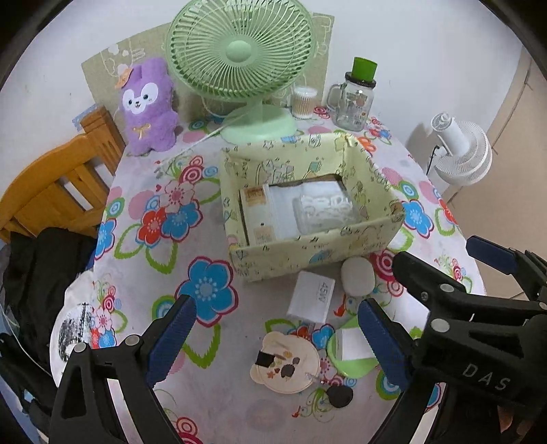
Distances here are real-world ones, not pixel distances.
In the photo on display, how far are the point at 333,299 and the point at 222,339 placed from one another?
14.9cm

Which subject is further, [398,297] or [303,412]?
[398,297]

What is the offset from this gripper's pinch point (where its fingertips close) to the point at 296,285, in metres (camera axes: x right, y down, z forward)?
(0.025, 0.021, 0.112)

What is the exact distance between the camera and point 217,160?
0.374m

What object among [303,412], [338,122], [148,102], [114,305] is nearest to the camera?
[303,412]

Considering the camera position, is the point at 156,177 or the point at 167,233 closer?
the point at 167,233

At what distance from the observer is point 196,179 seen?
35.1cm

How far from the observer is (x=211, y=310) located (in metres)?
0.246

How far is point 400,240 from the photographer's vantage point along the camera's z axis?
0.298m

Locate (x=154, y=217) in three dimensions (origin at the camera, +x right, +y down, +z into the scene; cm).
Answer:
(-20.4, -3.5, 31.1)

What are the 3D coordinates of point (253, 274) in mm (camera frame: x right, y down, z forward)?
(-24, 40, 231)

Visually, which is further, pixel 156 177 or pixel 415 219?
pixel 156 177

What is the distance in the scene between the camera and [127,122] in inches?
12.47

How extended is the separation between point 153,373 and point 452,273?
41.7 cm

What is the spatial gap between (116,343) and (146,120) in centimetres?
41.0

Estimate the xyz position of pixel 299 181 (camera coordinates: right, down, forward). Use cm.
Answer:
(4.0, -9.3, 33.6)

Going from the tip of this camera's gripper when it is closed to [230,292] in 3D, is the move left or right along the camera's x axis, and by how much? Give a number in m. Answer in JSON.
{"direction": "left", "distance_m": 0.058}

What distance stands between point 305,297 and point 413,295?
0.508ft

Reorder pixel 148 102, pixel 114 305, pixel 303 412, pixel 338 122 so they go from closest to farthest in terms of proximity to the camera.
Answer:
pixel 303 412
pixel 114 305
pixel 148 102
pixel 338 122

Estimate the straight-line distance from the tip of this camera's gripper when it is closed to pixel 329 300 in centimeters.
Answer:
12.5

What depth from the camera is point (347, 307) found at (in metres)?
0.251

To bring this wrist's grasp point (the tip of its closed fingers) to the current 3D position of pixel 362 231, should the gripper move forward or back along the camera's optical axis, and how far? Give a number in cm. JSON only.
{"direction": "forward", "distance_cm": 6.5}

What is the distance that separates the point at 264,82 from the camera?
0.249 meters

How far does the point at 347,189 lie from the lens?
1.027ft

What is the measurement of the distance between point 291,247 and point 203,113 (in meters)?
0.458

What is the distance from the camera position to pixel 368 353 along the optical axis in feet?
0.632

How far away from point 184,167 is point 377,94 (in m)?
0.599
